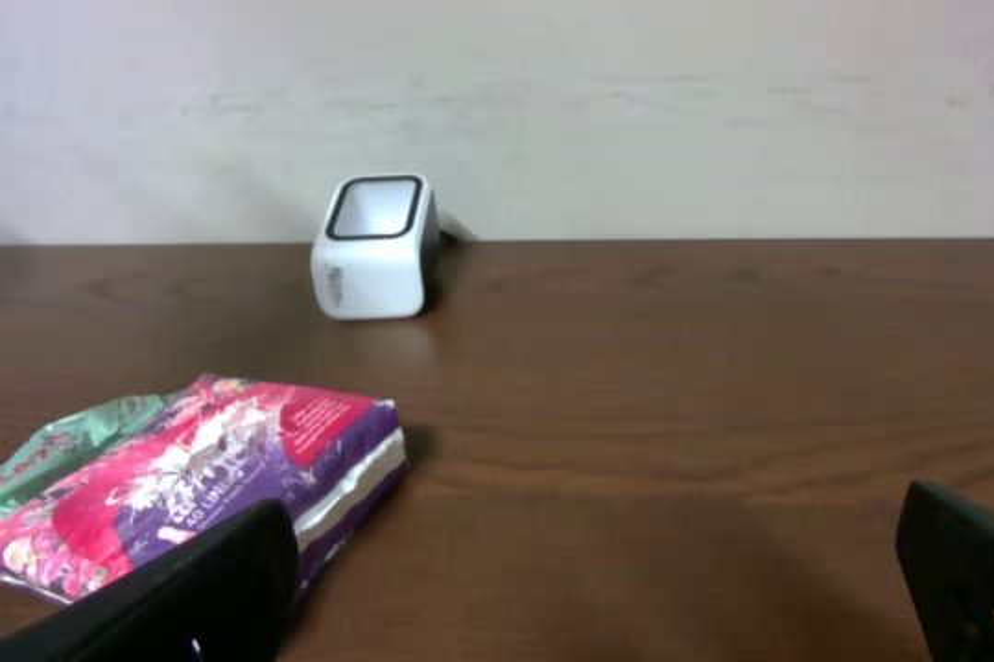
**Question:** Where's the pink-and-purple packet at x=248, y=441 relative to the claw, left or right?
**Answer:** left

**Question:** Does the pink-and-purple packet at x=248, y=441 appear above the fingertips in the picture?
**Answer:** yes

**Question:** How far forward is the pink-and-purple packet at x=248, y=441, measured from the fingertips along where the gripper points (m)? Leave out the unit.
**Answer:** 0.156

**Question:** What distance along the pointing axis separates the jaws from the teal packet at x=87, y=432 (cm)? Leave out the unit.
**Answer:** 18.3

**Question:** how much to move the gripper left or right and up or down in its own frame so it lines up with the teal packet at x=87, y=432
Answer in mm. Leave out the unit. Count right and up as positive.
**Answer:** -259, -106

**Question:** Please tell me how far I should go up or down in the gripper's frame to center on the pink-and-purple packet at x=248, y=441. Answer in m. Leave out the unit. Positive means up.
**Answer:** -0.092

